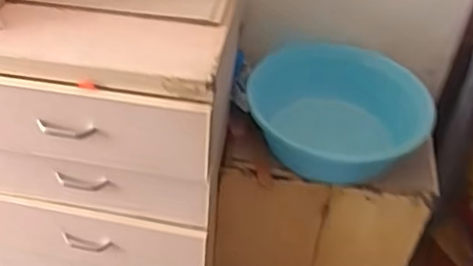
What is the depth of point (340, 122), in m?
1.127
